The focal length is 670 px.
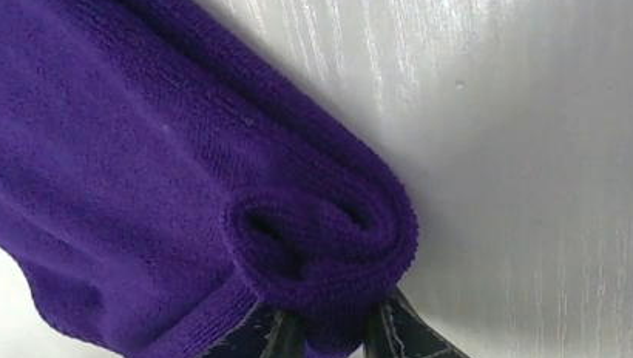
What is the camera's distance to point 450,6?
0.338 feet

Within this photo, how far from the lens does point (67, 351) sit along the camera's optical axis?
29.2 cm

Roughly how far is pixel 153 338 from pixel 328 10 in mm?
121

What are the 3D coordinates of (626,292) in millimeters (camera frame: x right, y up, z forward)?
(54, -20, 114)

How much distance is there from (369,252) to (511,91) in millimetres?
44

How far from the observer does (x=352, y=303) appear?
0.133 metres

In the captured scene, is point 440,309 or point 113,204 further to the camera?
point 113,204

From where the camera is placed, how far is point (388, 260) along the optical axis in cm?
13.1

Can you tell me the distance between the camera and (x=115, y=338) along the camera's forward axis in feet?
0.702

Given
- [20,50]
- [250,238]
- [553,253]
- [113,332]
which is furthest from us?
[113,332]

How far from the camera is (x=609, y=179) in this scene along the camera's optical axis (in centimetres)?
10.4

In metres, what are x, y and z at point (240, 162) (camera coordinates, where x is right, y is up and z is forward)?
(-0.016, 0.003, 0.139)

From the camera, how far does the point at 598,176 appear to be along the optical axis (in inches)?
4.12

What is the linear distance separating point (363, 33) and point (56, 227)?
0.405 ft

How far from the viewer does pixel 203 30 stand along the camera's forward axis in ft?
0.438

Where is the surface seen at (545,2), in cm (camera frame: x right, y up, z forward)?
(3.3, 2.5, 9.4)

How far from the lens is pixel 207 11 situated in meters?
0.133

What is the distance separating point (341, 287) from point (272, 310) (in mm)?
23

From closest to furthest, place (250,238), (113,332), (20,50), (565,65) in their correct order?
1. (565,65)
2. (250,238)
3. (20,50)
4. (113,332)

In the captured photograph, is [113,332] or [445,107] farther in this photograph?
[113,332]

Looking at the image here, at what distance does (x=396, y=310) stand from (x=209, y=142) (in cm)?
5.5

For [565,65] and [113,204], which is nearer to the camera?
[565,65]

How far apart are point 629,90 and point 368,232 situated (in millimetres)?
56
